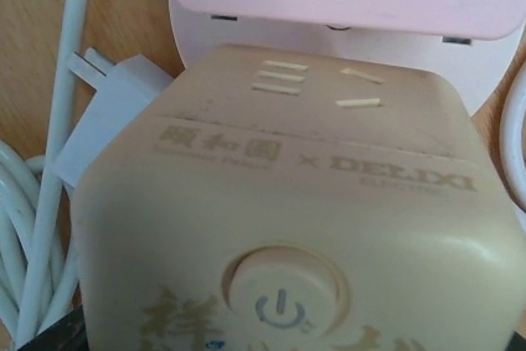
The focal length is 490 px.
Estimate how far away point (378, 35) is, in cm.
13.6
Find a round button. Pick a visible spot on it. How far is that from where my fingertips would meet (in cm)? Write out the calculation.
Where the fingertips would meet: at (279, 318), depth ~ 9.5 cm
Round button: at (284, 289), depth ~ 5.6 cm
Ahead = object depth - fingertip depth = 5.6 - 9.5 = -3.9 cm
Right of the fingertips ~ 0.0 cm
Down from the fingertips ~ -1.7 cm
Distance = sqrt(ahead**2 + right**2 + down**2) = sqrt((-3.9)**2 + 0.0**2 + (-1.7)**2) = 4.3 cm
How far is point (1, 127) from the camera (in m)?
0.196
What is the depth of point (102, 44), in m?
0.178
